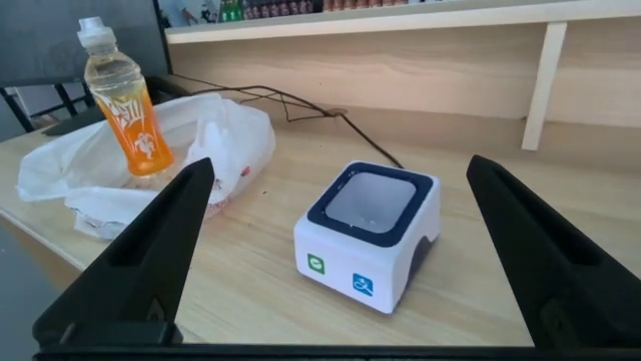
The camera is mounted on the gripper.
1. Could you tell me how far apart the spot at 298,39 and the spot at 47,35 really are?
[a] 0.59 m
[b] 0.99 m
[a] 0.59 m
2. Could you check which is nearer to the camera, the spot at 47,35 or the spot at 298,39?
[a] the spot at 298,39
[b] the spot at 47,35
[a] the spot at 298,39
3. Can you tell me whether the spot at 534,95 or the spot at 590,195 is closer to the camera?
[a] the spot at 534,95
[b] the spot at 590,195
[b] the spot at 590,195
4. Estimate the camera's range to the spot at 261,276.
[a] 2.04 m
[b] 0.32 m
[c] 0.59 m
[d] 1.10 m
[b] 0.32 m
5. Tell me the distance from the viewpoint to the spot at 533,41.
[a] 0.45 m
[b] 0.65 m
[a] 0.45 m
6. Tell me how far into the scene the spot at 348,99 sits, measured from the camera.
[a] 0.67 m
[b] 0.37 m
[a] 0.67 m
